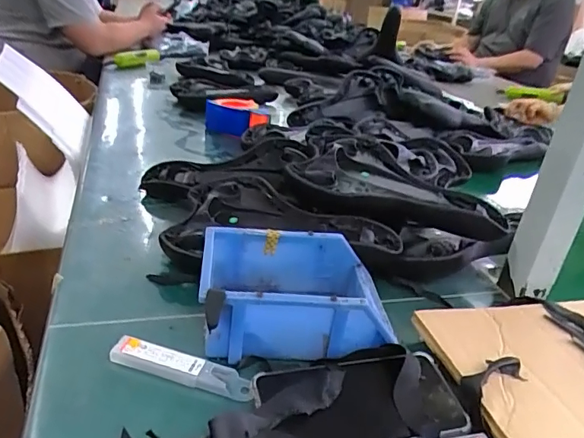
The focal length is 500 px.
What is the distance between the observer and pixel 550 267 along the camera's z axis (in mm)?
568

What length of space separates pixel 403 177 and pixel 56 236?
2.125 ft

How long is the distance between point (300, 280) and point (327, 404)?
168mm

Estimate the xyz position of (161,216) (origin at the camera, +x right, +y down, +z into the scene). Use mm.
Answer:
(-184, -4, 692)

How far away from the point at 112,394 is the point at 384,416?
0.22 metres

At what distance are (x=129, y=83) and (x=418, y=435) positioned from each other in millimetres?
1289

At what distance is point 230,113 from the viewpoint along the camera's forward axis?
1010 millimetres

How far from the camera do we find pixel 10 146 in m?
1.08

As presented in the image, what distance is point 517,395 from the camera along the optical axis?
0.43m

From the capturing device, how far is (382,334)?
0.45m

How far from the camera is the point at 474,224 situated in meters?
0.60

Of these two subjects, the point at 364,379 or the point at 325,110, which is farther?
the point at 325,110

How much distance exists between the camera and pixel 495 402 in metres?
0.42

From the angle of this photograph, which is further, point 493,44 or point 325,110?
point 493,44

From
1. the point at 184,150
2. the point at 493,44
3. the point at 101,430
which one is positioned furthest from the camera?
the point at 493,44

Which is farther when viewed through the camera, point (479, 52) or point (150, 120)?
point (479, 52)

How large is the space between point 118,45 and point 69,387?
1630 millimetres

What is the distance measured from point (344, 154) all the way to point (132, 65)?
3.512 feet

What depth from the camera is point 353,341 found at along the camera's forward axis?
449 mm

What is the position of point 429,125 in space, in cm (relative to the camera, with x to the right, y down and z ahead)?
(29.6, -20.1, 108.5)

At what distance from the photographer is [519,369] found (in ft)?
1.49

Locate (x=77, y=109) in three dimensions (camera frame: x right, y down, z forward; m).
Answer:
(-0.466, -0.237, 1.056)

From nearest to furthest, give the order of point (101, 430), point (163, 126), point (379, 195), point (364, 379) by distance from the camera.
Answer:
point (101, 430) < point (364, 379) < point (379, 195) < point (163, 126)
